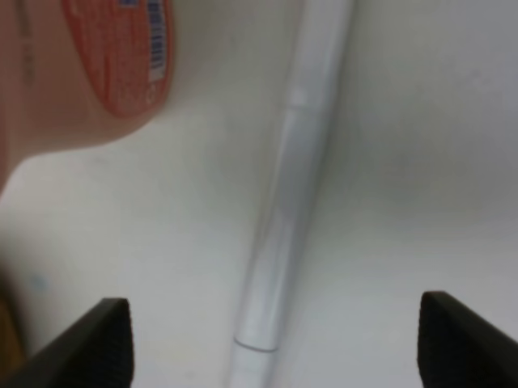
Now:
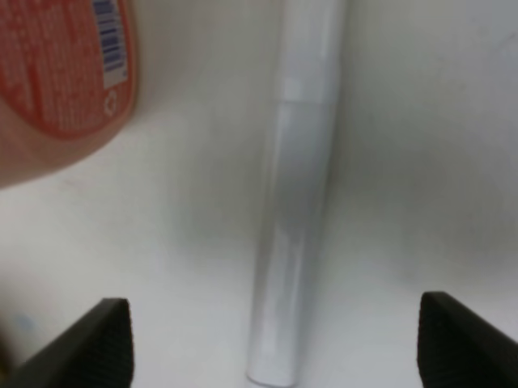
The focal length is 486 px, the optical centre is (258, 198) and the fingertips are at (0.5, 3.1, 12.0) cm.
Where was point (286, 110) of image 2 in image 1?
[292, 114]
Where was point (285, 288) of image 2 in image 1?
[275, 265]
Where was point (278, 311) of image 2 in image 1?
[266, 286]
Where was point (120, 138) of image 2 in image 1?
[150, 125]
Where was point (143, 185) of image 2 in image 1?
[162, 168]
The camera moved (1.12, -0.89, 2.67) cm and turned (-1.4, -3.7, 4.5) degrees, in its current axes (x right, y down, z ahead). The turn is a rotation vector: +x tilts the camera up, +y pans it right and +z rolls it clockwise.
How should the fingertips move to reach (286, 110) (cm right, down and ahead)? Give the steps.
Match in image 1: (292, 114)
Lens distortion: small
Without the rotation = (292, 114) rotated by (1.4, 3.7, -4.5) degrees = (317, 97)
Parallax in x = 317 - 286 = 31 px
Pixels from centre = 317 - 258 = 59 px
Depth = (focal length * move right - pixels from centre * move ahead) / parallax = (486 * 1.12 - 59 * 2.67) / 31 = (544.32 - 157.53) / 31 = 386.79 / 31 = 12.5 cm
Right of the camera = (x - centre x) * depth / focal length = (286 - 258) * 12.5 / 486 = 0.7 cm
Down from the camera = (y - centre y) * depth / focal length = (110 - 198) * 12.5 / 486 = -2.3 cm
Offset = (right, down, depth) - fingertips = (0.7, -2.3, 12.5) - (0.5, 3.1, 12.0) = (0.2, -5.4, 0.5) cm
Between the fingers? no
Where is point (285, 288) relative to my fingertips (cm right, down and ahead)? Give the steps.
Match in image 1: (275, 265)
Lens distortion: small
Without the rotation = (275, 265) rotated by (1.4, 3.7, -4.5) degrees = (311, 250)
Parallax in y = 250 - 288 = -38 px
Pixels from centre = 250 - 198 = 52 px
Depth = (focal length * move down - pixels from centre * move ahead) / parallax = (486 * (-0.89) - 52 * 2.67) / (-38) = (-432.54 - 138.84) / (-38) = -571.38 / (-38) = 15.0 cm
Right of the camera = (x - centre x) * depth / focal length = (285 - 258) * 15.0 / 486 = 0.8 cm
Down from the camera = (y - centre y) * depth / focal length = (288 - 198) * 15.0 / 486 = 2.8 cm
Offset = (right, down, depth) - fingertips = (0.8, 2.8, 15.0) - (0.5, 3.1, 12.0) = (0.3, -0.3, 3.0) cm
Between the fingers? no
